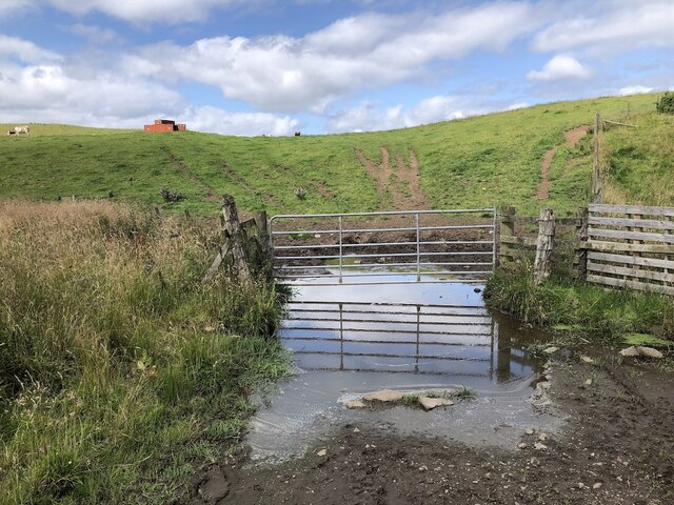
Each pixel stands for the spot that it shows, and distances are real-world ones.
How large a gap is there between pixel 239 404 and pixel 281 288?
5.28 m

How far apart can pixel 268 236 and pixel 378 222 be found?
939cm

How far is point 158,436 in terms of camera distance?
4.78 meters

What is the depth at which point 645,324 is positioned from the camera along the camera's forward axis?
7.99 meters

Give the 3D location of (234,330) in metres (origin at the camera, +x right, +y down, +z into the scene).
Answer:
(-1.62, 1.24, 7.84)

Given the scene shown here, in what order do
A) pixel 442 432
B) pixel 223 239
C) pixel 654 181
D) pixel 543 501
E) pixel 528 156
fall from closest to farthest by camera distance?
pixel 543 501 → pixel 442 432 → pixel 223 239 → pixel 654 181 → pixel 528 156

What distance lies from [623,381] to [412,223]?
45.2ft

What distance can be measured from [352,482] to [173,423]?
1980 millimetres

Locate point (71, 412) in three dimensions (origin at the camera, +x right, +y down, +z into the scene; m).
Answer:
(-2.46, 1.48, 4.57)

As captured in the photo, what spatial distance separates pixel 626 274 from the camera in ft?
29.9

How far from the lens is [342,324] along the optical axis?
931 centimetres

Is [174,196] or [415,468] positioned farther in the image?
[174,196]

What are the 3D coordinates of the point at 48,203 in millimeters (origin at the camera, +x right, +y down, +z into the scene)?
(-8407, -1429, 14453)

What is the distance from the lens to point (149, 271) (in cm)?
827

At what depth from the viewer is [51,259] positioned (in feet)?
25.1

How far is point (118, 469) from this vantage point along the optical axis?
4223 millimetres

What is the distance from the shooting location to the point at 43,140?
1517 inches

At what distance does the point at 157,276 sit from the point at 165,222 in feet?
11.5

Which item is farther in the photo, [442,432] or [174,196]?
[174,196]

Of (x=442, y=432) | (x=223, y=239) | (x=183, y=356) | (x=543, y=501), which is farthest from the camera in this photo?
(x=223, y=239)

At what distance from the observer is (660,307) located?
8.05 metres

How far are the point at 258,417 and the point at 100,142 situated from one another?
3751cm
